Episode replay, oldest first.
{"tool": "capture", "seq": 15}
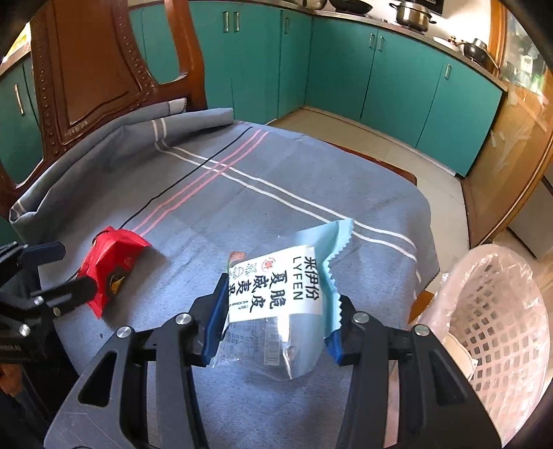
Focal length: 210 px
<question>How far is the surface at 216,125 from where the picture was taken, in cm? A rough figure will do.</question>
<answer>31 centimeters</answer>
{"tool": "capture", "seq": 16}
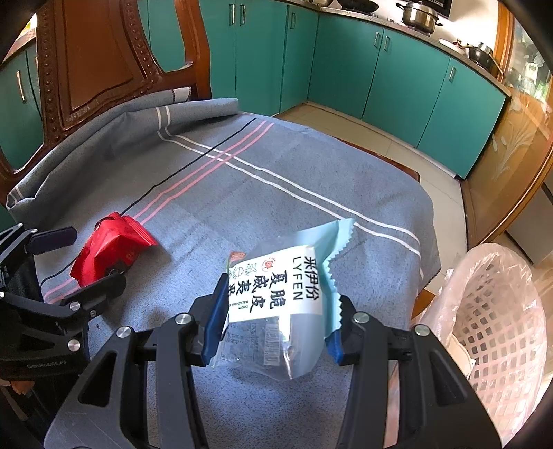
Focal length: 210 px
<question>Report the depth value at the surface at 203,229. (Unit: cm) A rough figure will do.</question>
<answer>18 centimeters</answer>
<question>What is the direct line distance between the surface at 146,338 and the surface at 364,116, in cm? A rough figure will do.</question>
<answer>153 centimeters</answer>
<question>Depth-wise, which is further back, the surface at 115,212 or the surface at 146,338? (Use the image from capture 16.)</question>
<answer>the surface at 115,212</answer>
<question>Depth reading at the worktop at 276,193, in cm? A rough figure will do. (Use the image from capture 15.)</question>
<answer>22 centimeters</answer>
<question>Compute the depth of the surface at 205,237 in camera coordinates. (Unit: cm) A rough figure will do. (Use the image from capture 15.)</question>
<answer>19 centimeters</answer>
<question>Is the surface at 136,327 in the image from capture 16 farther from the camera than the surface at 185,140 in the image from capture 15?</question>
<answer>nope</answer>
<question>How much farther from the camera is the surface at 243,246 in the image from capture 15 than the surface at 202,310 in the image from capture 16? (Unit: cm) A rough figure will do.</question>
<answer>10 centimeters</answer>
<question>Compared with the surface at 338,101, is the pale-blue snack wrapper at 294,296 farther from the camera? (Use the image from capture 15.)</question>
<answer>nope</answer>
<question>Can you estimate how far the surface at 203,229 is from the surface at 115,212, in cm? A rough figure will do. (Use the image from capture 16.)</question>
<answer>9 centimeters</answer>
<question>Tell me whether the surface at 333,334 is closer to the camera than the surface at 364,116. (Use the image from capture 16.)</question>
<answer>yep</answer>
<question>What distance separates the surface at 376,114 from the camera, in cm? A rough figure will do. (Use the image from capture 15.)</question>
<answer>113 centimeters</answer>
